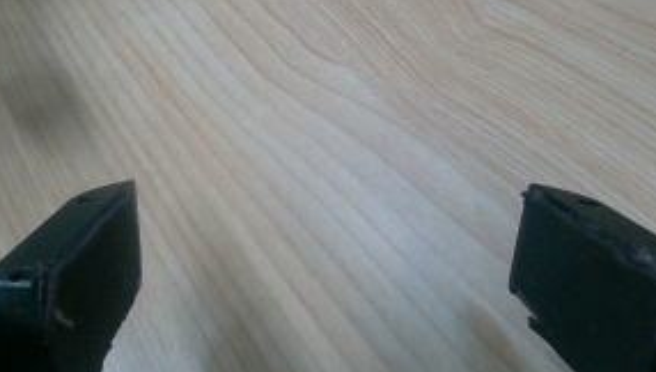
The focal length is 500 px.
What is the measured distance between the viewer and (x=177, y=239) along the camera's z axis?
0.431ft

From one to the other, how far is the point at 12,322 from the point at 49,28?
0.546ft

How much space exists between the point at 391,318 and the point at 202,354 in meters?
0.045

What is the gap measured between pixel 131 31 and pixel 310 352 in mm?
137

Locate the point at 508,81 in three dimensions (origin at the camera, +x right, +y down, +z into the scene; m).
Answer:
(0.054, -0.031, 0.156)

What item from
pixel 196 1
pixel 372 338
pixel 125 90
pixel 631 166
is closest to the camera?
pixel 372 338

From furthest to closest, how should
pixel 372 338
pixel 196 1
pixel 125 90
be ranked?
pixel 196 1 > pixel 125 90 > pixel 372 338

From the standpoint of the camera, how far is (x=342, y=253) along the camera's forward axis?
127mm

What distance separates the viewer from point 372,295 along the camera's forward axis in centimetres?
12.1

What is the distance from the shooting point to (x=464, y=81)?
158 millimetres

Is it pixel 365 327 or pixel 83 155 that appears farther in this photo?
pixel 83 155

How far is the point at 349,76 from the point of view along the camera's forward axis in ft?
0.529

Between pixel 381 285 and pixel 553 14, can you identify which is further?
pixel 553 14

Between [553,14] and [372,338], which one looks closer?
[372,338]

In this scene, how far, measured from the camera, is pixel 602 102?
150 mm

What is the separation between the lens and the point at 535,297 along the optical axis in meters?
0.091

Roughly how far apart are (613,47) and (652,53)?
10 millimetres

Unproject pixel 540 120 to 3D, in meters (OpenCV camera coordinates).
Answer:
(0.059, -0.018, 0.147)

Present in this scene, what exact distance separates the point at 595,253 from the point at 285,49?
0.122 metres

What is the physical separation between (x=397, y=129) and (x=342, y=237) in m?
0.039

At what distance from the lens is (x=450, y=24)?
0.565ft

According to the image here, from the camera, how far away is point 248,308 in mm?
120

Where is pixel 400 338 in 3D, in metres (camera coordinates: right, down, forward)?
(0.016, 0.035, 0.115)
